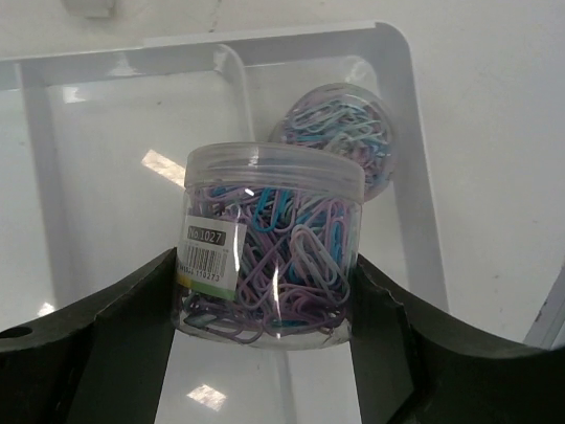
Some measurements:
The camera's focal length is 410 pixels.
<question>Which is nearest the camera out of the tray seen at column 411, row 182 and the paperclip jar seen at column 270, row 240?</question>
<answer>The paperclip jar</answer>
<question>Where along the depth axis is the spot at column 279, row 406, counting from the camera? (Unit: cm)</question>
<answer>Approximately 23.5 cm</answer>
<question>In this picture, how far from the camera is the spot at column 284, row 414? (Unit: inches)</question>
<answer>Approximately 9.3 in</answer>
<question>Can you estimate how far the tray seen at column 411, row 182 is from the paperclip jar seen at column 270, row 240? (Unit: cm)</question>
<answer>Approximately 14.5 cm</answer>
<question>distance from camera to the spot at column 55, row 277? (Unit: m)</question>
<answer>Approximately 0.214 m</answer>
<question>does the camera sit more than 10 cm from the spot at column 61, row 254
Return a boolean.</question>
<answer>True</answer>
